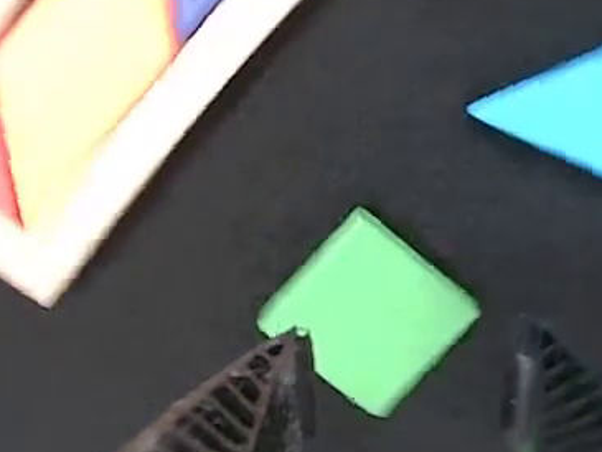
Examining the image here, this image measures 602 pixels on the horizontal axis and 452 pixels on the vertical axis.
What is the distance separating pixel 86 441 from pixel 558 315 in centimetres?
11.9

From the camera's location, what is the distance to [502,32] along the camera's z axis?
0.154 metres

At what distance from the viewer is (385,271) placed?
16.3 centimetres

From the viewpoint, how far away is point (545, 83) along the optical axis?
149mm

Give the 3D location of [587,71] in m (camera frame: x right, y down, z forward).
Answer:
(0.059, -0.032, 0.148)

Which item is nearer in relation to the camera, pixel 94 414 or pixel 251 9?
pixel 251 9

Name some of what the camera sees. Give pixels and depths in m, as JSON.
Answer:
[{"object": "green square", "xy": [368, 306], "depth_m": 0.166}, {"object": "light-blue triangle", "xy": [587, 117], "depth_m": 0.151}]

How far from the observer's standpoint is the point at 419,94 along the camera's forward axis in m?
0.159

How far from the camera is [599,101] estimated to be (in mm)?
150

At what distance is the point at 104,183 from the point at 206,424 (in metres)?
0.077

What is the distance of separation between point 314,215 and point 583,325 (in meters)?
0.070

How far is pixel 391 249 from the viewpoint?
162 millimetres

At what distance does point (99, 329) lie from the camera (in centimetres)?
18.0

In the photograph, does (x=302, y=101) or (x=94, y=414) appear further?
(x=94, y=414)

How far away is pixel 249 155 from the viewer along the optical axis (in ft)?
0.544

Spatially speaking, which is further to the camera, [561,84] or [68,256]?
[68,256]

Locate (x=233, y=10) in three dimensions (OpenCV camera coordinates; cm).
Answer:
(-1.3, -4.3, 15.5)

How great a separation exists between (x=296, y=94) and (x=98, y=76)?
0.130 ft
